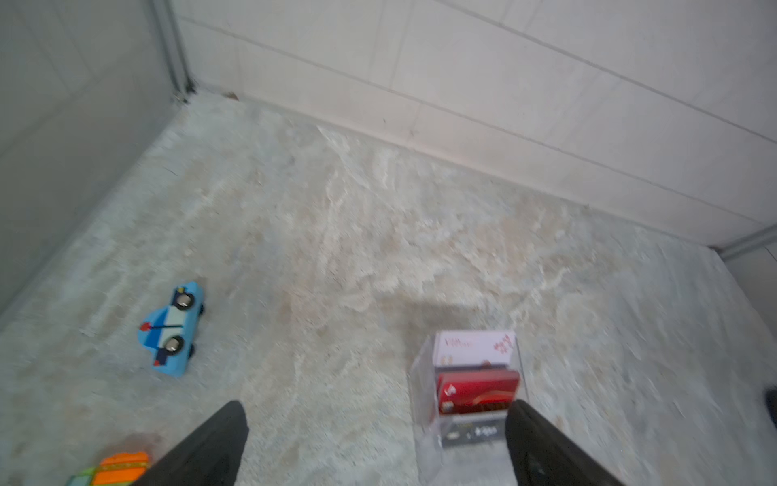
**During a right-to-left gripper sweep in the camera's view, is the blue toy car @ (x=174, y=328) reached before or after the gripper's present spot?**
After.

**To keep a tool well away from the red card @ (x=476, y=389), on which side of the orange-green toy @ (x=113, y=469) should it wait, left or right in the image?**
Left.

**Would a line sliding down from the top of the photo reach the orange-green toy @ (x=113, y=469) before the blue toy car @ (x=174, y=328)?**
No.

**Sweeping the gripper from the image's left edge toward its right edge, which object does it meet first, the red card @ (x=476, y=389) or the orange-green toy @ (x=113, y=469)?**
The orange-green toy.

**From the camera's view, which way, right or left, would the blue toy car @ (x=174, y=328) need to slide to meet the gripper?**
Right.

